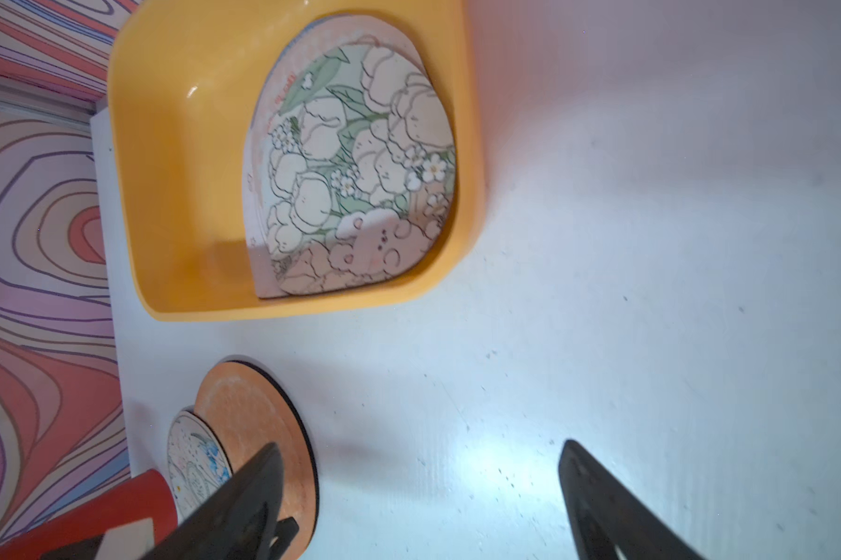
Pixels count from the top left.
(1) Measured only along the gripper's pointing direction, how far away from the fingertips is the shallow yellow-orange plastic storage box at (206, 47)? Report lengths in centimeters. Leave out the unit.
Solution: 29.8
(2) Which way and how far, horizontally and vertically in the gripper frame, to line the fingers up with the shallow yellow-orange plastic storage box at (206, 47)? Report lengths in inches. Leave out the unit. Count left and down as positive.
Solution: (8.5, -5.5)
